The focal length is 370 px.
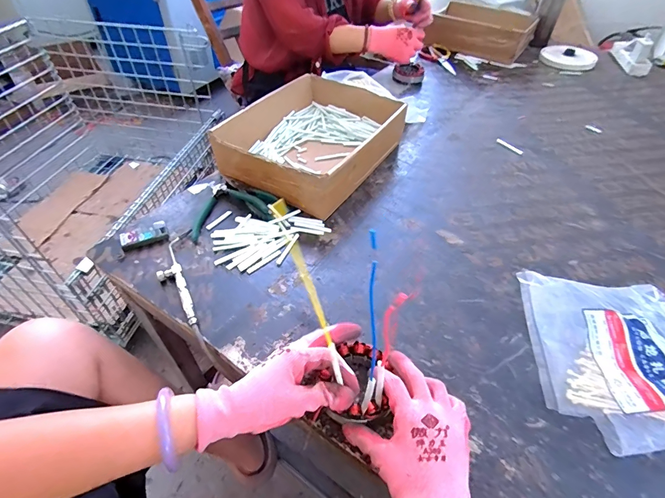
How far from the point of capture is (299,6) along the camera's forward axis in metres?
0.88

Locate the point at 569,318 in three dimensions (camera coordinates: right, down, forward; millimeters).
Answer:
(285, 83, 442)

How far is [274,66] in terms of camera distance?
106.4 cm

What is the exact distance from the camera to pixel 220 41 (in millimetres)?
1281

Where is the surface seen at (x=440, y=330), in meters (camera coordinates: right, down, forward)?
(0.140, 0.106, 0.478)

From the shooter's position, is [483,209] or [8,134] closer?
[483,209]

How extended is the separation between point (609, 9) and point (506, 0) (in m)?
0.58

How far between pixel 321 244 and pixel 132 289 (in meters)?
0.27

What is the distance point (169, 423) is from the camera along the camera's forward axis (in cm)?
31.9

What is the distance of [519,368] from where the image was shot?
1.458 ft

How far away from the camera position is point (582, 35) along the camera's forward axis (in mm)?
1340

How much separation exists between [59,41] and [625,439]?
1.72 m

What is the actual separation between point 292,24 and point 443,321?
81.9cm

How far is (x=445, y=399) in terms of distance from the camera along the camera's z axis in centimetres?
36.1

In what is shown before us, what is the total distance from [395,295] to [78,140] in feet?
4.92

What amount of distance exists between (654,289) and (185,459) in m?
0.98

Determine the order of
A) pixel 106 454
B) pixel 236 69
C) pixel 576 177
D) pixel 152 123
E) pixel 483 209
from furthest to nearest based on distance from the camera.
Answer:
pixel 152 123
pixel 236 69
pixel 576 177
pixel 483 209
pixel 106 454

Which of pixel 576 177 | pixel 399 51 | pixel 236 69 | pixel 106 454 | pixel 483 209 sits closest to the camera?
pixel 106 454

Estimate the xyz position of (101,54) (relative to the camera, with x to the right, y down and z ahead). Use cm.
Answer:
(-78.4, -66.3, 125.0)

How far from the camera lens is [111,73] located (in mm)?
1315

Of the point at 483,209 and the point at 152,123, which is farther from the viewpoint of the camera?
the point at 152,123

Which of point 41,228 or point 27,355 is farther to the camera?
point 41,228

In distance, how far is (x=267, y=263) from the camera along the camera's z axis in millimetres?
544
